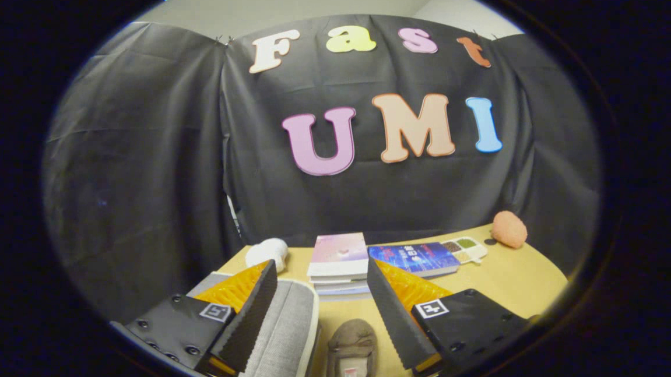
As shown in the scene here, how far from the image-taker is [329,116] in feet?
2.57

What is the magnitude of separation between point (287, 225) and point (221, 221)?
1.125ft

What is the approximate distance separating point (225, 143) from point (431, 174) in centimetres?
99.8

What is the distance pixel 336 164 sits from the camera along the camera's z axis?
84.4cm

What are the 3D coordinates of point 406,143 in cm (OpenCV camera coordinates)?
(31.1, -22.9, 78.0)

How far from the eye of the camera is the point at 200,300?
0.207 ft

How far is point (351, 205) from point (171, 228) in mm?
783

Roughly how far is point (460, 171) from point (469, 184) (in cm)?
9.5

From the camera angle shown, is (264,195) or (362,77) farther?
(264,195)

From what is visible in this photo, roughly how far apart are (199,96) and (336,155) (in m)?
0.73

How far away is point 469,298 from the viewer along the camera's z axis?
64 mm

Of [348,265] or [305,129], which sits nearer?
[348,265]

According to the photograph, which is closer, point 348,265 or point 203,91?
point 348,265

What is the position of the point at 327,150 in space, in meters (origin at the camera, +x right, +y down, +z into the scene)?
(-0.035, -0.196, 0.832)

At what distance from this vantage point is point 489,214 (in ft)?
2.44

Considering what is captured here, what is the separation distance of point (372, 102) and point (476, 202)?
74.2 centimetres

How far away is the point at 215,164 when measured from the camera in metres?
0.78

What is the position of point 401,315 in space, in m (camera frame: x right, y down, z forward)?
(0.033, 0.071, 0.069)

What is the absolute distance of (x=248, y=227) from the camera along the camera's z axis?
0.93 metres

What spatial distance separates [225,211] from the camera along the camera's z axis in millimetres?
848

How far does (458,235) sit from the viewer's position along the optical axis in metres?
0.69
